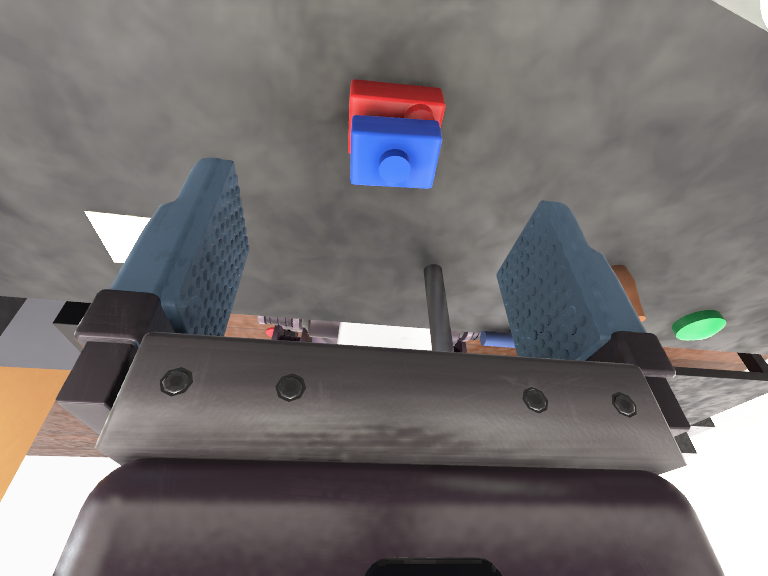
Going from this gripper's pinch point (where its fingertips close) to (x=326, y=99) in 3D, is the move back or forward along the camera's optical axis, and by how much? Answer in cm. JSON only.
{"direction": "forward", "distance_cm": 8.1}

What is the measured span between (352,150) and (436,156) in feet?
0.140

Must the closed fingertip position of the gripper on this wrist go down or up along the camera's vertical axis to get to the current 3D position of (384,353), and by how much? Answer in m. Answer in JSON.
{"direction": "down", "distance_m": 0.033}

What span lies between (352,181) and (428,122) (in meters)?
0.049

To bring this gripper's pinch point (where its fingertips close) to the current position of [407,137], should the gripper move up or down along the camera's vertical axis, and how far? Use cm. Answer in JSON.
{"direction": "up", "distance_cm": 5.2}

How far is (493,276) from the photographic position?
1.099 ft

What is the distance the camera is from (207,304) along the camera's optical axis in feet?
0.310

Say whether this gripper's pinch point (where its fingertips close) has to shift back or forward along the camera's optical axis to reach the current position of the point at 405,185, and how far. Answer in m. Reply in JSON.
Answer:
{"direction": "forward", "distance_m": 0.074}

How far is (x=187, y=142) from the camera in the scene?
230 millimetres

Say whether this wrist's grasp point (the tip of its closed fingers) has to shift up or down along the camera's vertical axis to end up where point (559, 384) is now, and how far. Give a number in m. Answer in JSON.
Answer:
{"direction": "down", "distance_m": 0.040}

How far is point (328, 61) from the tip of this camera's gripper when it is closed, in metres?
0.120

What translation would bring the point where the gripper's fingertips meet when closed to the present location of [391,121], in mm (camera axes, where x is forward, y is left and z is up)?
(59, -3, 62)

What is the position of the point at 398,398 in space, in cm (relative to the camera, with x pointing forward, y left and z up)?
(6.4, -0.2, -1.9)

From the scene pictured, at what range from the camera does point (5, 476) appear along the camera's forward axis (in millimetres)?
1622

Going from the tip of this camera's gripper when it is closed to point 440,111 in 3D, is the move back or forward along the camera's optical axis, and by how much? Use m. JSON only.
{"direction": "forward", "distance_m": 0.067}

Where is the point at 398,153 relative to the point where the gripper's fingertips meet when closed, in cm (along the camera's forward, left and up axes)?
(5.5, -0.6, 4.5)

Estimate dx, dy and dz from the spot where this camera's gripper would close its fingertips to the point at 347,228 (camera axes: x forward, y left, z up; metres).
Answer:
(0.157, 0.029, 0.024)

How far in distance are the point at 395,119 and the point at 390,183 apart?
0.032 metres

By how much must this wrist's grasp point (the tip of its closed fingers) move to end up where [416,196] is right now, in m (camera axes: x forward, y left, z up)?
(0.135, -0.022, 0.043)

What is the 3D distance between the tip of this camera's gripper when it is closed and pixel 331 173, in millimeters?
135
